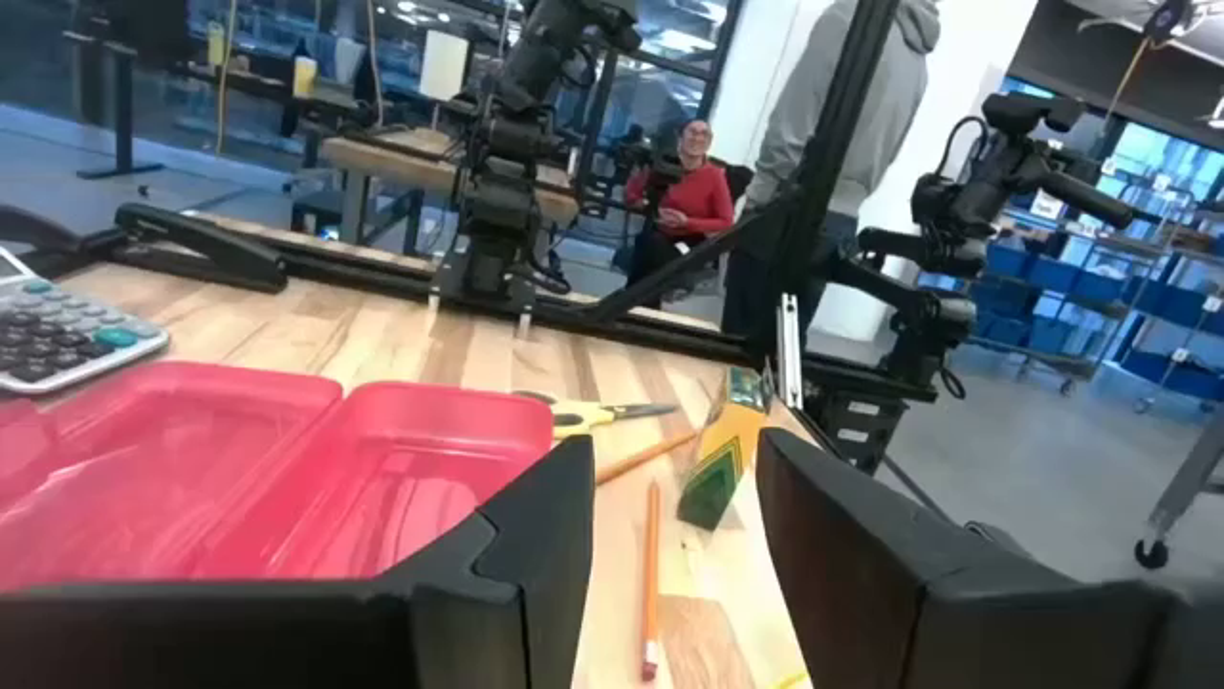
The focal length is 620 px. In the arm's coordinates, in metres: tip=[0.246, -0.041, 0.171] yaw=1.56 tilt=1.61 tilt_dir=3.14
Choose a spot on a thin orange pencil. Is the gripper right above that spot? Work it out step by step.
Thin orange pencil: at (653, 498)
Where the gripper would land: below the image
Gap right in the image ≈ 0.064 m
Gap up in the image ≈ 0.301 m
Image right, in the arm's axes = (cos(yaw), sin(yaw)) = (cos(1.56), sin(1.56)) = (0.011, 1.000)
Image up, in the arm's axes = (-sin(yaw), cos(yaw)) = (-1.000, 0.011)
Move = gap right × image right + gap up × image up = 0.064 × (0.011, 1.000) + 0.301 × (-1.000, 0.011) = (-0.300, 0.067) m
Goal = tip + move = (0.246, -0.041) + (-0.300, 0.067) = (-0.054, 0.026) m
Length of the move = √((-0.300)² + 0.067²) = 0.307 m
Lined up (within 0.02 m)? 0.307 ≥ 0.02, so no
